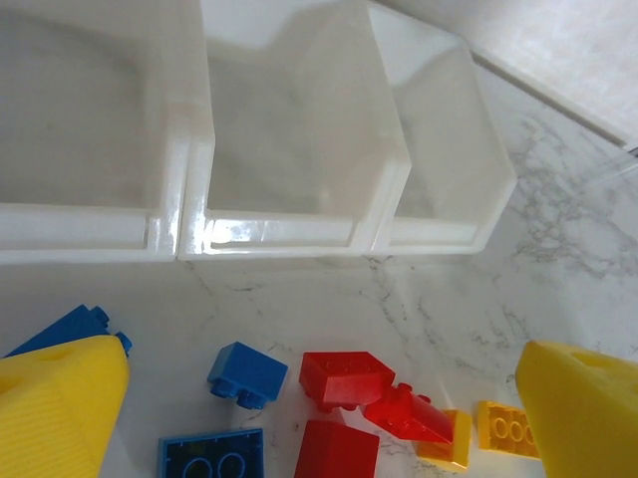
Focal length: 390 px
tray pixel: (x=189, y=234)
